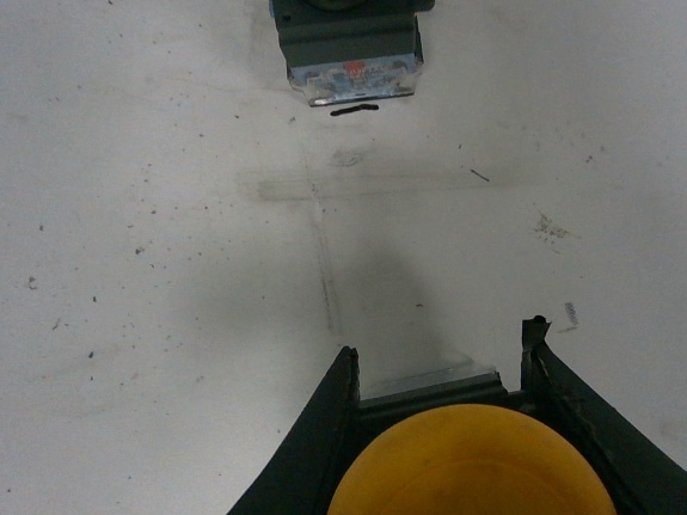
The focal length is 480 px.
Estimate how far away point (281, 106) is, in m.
0.147
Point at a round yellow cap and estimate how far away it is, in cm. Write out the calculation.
Pixel: (472, 468)
Edge pixels: (351, 465), (590, 465)
Size in the image = 590 - 351 = 239 px
True size ≈ 3.2 cm
Depth = focal length × true size / size in the image = 480 × 3.2 / 239 = 6.4 cm
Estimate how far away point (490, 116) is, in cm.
14.3
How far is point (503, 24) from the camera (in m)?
0.146
